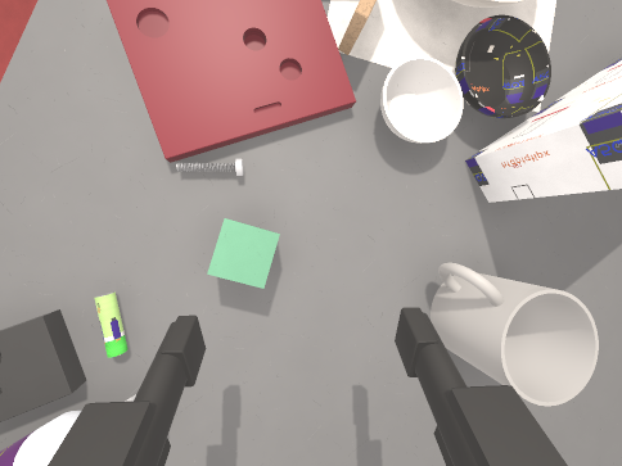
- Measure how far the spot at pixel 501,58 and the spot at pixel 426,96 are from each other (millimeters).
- 99 mm
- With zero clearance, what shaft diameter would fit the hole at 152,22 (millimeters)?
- 26 mm
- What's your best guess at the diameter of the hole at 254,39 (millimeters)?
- 21 mm
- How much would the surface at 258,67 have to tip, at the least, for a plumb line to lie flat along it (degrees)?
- 90°
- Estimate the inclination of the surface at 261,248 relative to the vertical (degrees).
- 90°
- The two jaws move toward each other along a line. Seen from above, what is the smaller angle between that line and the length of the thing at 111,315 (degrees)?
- 80°
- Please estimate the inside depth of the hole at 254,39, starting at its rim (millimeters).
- 9 mm
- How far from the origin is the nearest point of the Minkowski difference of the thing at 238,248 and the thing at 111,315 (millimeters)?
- 82 mm
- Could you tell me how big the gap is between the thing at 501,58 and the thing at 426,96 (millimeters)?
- 5 mm
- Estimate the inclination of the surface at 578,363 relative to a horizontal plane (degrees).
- 90°
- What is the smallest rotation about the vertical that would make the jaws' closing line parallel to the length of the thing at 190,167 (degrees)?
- 0°
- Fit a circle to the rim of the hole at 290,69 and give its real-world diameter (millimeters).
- 20 mm
